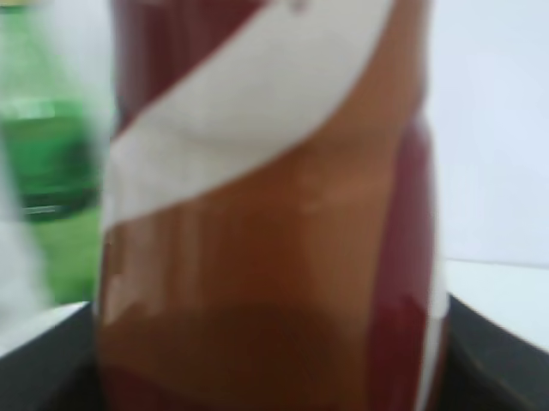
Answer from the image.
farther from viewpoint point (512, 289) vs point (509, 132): point (509, 132)
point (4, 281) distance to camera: 319 millimeters
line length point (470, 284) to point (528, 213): 99 millimeters
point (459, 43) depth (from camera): 347 millimeters
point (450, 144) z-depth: 383 millimeters
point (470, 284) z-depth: 312 millimeters
